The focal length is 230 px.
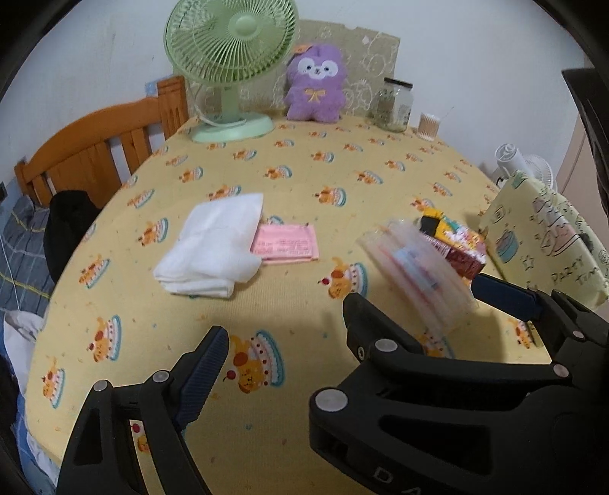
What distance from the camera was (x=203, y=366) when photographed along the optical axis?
0.08 meters

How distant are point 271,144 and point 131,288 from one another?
1.001 ft

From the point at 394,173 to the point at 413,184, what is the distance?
0.03 meters

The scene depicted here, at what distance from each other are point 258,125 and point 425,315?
0.42 metres

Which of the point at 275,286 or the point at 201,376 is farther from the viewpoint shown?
the point at 275,286

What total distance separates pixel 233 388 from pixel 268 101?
632mm

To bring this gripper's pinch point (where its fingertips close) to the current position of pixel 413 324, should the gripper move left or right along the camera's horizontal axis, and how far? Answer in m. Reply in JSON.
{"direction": "right", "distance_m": 0.075}

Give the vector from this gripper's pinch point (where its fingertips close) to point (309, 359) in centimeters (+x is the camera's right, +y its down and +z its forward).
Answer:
(0.1, 2.0, 0.0)

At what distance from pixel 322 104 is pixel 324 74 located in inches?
3.04

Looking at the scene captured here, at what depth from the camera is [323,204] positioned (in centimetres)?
23.5

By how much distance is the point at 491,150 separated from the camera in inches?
23.55

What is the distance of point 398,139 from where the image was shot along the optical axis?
439 millimetres

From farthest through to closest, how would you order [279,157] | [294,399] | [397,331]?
[279,157] → [294,399] → [397,331]

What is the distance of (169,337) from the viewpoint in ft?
0.42

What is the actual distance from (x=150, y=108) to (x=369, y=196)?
0.62m

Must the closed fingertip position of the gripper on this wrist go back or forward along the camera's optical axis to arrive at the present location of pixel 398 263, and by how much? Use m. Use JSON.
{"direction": "forward", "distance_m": 0.034}

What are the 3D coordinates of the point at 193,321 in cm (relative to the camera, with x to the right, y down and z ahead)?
(-7.5, 3.7, 13.9)

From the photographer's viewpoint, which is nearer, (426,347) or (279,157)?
(426,347)

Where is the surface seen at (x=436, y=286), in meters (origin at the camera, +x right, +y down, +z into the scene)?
(0.090, 0.014, 0.147)

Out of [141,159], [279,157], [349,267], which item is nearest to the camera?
[349,267]

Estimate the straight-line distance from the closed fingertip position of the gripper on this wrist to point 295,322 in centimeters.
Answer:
1.7

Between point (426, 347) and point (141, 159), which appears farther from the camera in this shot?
point (141, 159)

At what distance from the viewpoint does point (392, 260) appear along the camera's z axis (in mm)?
171

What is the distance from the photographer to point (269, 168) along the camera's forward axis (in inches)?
11.13

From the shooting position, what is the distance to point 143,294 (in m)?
0.15

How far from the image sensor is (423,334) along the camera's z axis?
0.470ft

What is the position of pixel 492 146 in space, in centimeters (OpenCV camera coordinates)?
(69.7, -44.9, 58.6)
